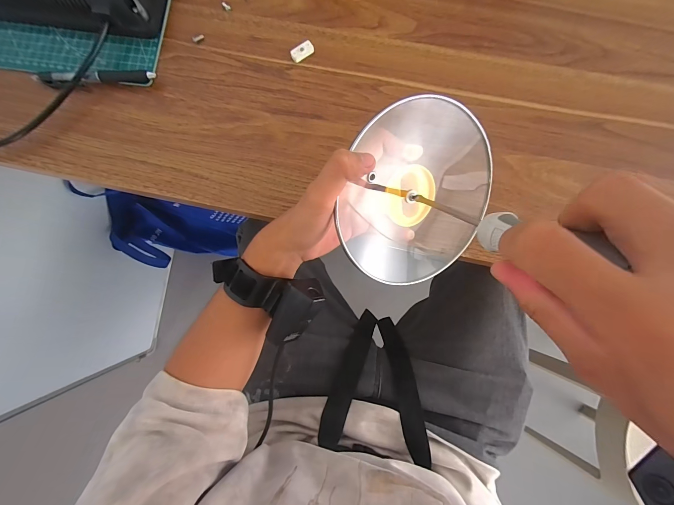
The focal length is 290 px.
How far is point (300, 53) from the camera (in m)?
0.320
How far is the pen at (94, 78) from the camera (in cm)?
32.3
